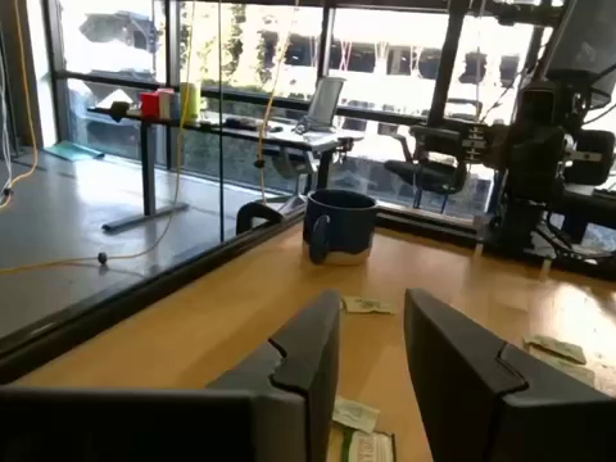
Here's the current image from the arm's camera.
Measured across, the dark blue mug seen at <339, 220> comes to 0.099 m.
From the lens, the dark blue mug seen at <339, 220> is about 0.565 m away.
